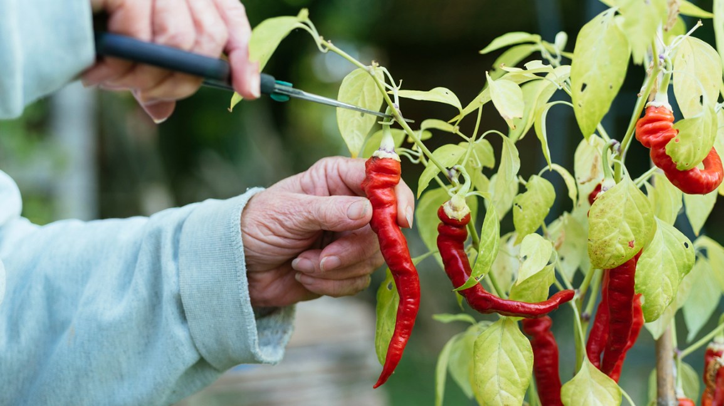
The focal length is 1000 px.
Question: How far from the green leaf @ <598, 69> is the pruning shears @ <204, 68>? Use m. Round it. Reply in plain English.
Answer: Measured point to point, the pruning shears @ <204, 68> and the green leaf @ <598, 69> are 0.24 metres apart.

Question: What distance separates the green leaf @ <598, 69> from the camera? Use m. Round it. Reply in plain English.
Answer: The green leaf @ <598, 69> is at a depth of 0.56 metres.

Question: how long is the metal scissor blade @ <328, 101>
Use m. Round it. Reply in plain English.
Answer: The real-world length of the metal scissor blade @ <328, 101> comes to approximately 0.10 metres.

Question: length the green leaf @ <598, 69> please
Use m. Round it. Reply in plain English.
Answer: The longest visible dimension of the green leaf @ <598, 69> is 0.07 metres.

